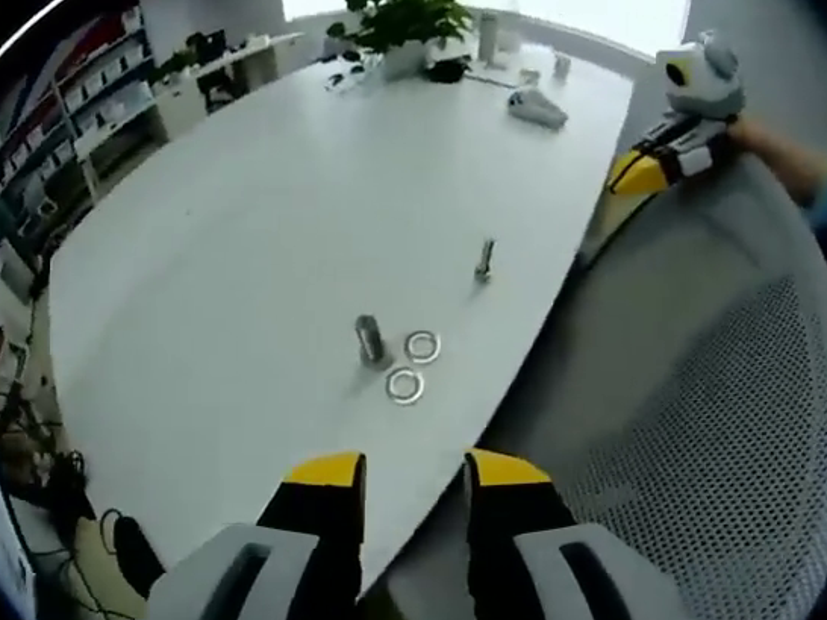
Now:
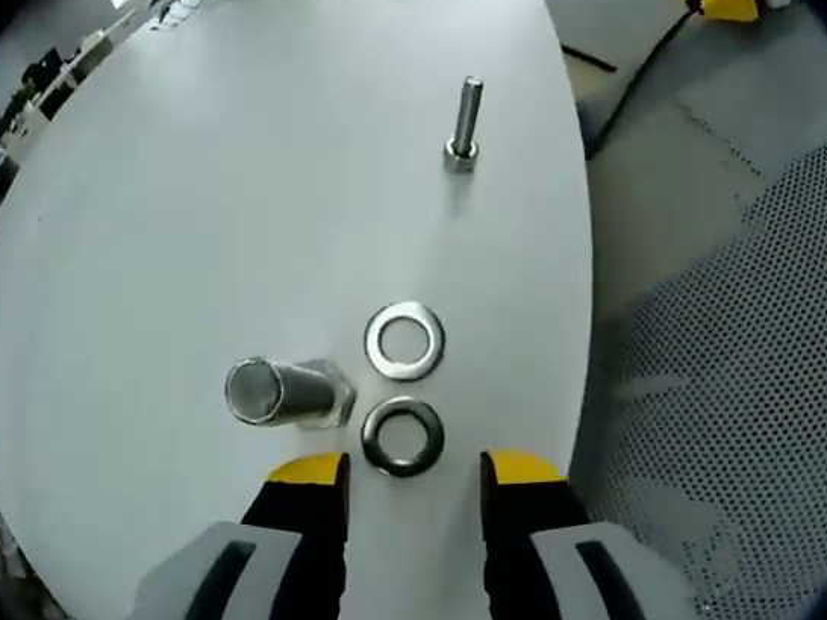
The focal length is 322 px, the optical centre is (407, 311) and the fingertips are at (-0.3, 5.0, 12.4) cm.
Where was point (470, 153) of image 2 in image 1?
[487, 273]
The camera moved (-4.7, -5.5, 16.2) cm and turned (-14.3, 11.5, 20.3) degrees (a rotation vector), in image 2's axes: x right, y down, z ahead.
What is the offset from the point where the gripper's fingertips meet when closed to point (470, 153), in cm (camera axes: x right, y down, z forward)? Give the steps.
Same point in image 1: (487, 273)
Lens distortion: significant, but it mostly cancels in the depth
With the camera's turn undone = (487, 273) rotated by (14.3, -11.5, -20.3) degrees = (392, 175)
Disparity in x = 392 − 470 = -78 px
Pixels from centre = 392 − 407 = -15 px
Depth = (focal length × move right − pixels from centre × move ahead) / disparity = (322 × (-4.7) − (-15) × 16.2) / (-78) = (-1513.4 − (-243)) / (-78) = -1270.4 / (-78) = 16.3 cm
Right of the camera ≈ 3.5 cm
Down from the camera ≈ -8.9 cm
Offset = (right, down, depth) − fingertips = (3.5, -8.9, 16.3) − (-0.3, 5.0, 12.4) = (3.8, -13.9, 3.9) cm
Between the fingers? no
